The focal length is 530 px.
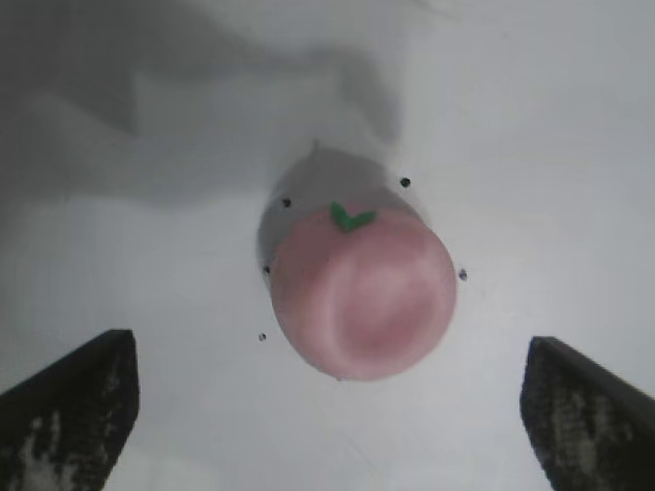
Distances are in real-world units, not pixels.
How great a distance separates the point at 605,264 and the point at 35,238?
0.740 feet

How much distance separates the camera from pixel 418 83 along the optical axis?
0.201m

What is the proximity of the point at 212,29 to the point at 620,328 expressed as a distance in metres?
0.199

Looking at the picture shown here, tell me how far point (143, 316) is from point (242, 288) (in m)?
0.042

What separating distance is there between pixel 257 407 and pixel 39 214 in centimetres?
11.6

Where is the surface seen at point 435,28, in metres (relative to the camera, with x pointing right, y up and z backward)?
(0.040, 0.081, -0.198)

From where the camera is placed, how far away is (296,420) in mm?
224

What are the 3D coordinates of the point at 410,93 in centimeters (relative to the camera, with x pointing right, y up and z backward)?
(3.2, 5.8, -20.1)

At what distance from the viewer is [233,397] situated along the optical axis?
0.223 m

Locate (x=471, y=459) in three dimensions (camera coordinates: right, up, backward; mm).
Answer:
(61, -90, -227)

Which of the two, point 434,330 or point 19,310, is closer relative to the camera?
point 434,330

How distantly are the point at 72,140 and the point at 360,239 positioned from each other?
0.119m

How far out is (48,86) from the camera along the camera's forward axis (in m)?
0.201

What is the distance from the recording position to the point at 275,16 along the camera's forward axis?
197 millimetres

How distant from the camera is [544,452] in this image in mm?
113

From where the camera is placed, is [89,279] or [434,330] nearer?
[434,330]

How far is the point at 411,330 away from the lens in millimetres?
182

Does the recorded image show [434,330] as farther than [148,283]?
No

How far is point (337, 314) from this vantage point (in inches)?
6.84

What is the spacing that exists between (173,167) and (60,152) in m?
0.043

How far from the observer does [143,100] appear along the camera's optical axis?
20.2cm
